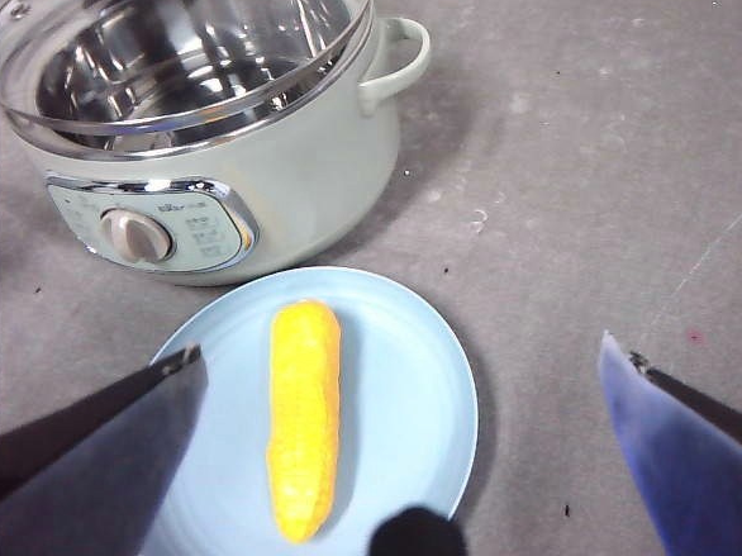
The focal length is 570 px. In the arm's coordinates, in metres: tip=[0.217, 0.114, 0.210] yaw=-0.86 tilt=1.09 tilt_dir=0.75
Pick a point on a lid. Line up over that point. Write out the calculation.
Lid: at (182, 67)
Going straight down, the gripper lands: below the picture
Offset right in the picture ≈ -0.188 m
Offset up in the picture ≈ 0.343 m
Picture right, in the arm's axes = (cos(yaw), sin(yaw)) = (cos(-0.86), sin(-0.86)) = (0.652, -0.758)
Picture up, in the arm's axes = (-sin(yaw), cos(yaw)) = (0.758, 0.652)
Move = offset right · picture right + offset up · picture up = -0.188 · (0.652, -0.758) + 0.343 · (0.758, 0.652) = (0.137, 0.366) m
New position = tip + move = (0.217, 0.114) + (0.137, 0.366) = (0.354, 0.480) m
Length of the move = √(0.137² + 0.366²) = 0.391 m
Lined up already (within 0.02 m)? 0.391 ≥ 0.02, so no
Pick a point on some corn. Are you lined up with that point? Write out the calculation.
Corn: at (307, 417)
Going straight down, the gripper lands: below the picture
Offset right in the picture ≈ -0.064 m
Offset up in the picture ≈ 0.064 m
Picture right, in the arm's axes = (cos(yaw), sin(yaw)) = (cos(-0.86), sin(-0.86)) = (0.652, -0.758)
Picture up, in the arm's axes = (-sin(yaw), cos(yaw)) = (0.758, 0.652)
Move = offset right · picture right + offset up · picture up = -0.064 · (0.652, -0.758) + 0.064 · (0.758, 0.652) = (0.007, 0.090) m
New position = tip + move = (0.217, 0.114) + (0.007, 0.090) = (0.224, 0.204) m
Length of the move = √(0.007² + 0.090²) = 0.090 m
Lined up (within 0.02 m)? 0.090 ≥ 0.02, so no
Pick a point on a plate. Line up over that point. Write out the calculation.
Plate: at (417, 384)
Going straight down, the gripper lands: below the picture
Offset right in the picture ≈ -0.006 m
Offset up in the picture ≈ 0.095 m
Picture right, in the arm's axes = (cos(yaw), sin(yaw)) = (cos(-0.86), sin(-0.86)) = (0.652, -0.758)
Picture up, in the arm's axes = (-sin(yaw), cos(yaw)) = (0.758, 0.652)
Move = offset right · picture right + offset up · picture up = -0.006 · (0.652, -0.758) + 0.095 · (0.758, 0.652) = (0.068, 0.066) m
New position = tip + move = (0.217, 0.114) + (0.068, 0.066) = (0.285, 0.180) m
Length of the move = √(0.068² + 0.066²) = 0.095 m
Lined up already (within 0.02 m)? 0.095 ≥ 0.02, so no
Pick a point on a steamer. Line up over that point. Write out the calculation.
Steamer: at (333, 171)
Going straight down, the gripper lands: below the picture
Offset right in the picture ≈ -0.053 m
Offset up in the picture ≈ 0.199 m
Picture right, in the arm's axes = (cos(yaw), sin(yaw)) = (cos(-0.86), sin(-0.86)) = (0.652, -0.758)
Picture up, in the arm's axes = (-sin(yaw), cos(yaw)) = (0.758, 0.652)
Move = offset right · picture right + offset up · picture up = -0.053 · (0.652, -0.758) + 0.199 · (0.758, 0.652) = (0.116, 0.170) m
New position = tip + move = (0.217, 0.114) + (0.116, 0.170) = (0.333, 0.284) m
Length of the move = √(0.116² + 0.170²) = 0.206 m
Lined up already (within 0.02 m)? 0.206 ≥ 0.02, so no
